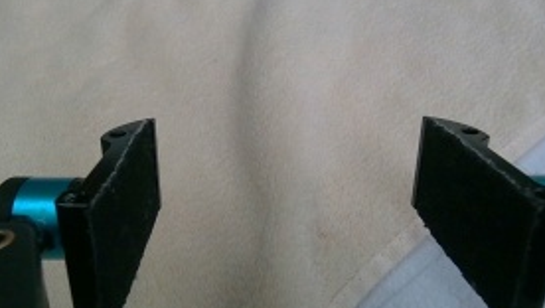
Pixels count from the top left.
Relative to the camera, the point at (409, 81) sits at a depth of 18.5 cm.
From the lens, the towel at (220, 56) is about 19.4 cm away.
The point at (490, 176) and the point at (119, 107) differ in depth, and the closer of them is the point at (490, 176).
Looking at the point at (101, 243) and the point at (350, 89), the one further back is the point at (350, 89).
